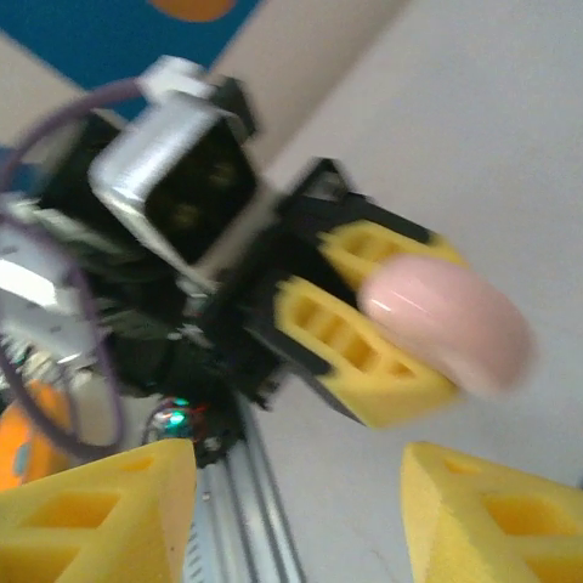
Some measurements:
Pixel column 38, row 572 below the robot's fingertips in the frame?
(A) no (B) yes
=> (B)
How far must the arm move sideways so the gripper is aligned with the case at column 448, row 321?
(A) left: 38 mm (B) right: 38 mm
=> (B)
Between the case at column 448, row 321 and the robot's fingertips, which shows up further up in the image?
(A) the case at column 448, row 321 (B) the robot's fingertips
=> (A)
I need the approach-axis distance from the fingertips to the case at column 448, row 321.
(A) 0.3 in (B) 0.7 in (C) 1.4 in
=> (C)
